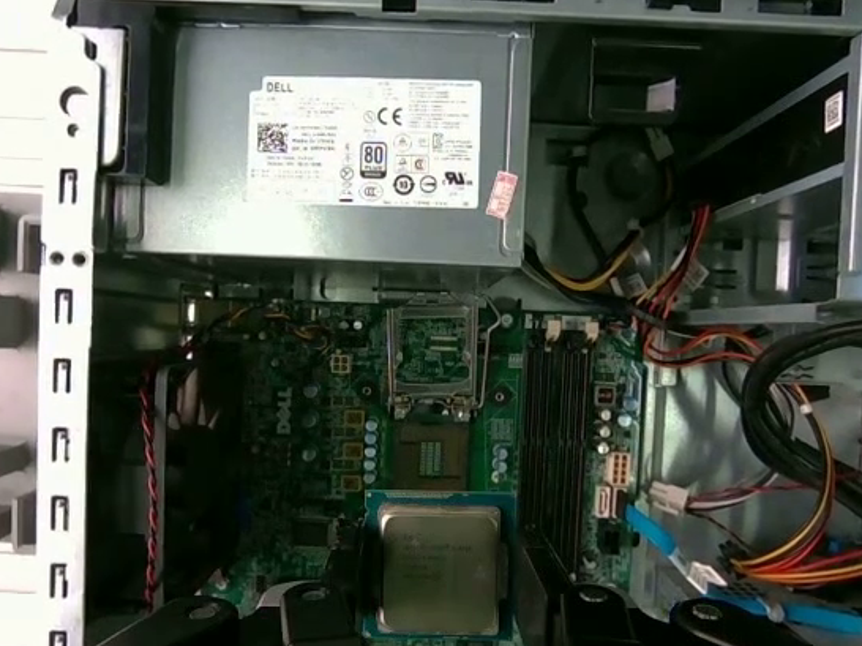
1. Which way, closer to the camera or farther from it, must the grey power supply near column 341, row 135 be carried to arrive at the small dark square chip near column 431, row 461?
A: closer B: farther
B: farther
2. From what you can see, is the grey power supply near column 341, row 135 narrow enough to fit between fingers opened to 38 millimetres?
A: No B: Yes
A: No
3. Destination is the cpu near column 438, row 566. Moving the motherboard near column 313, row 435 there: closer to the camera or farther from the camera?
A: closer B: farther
A: closer
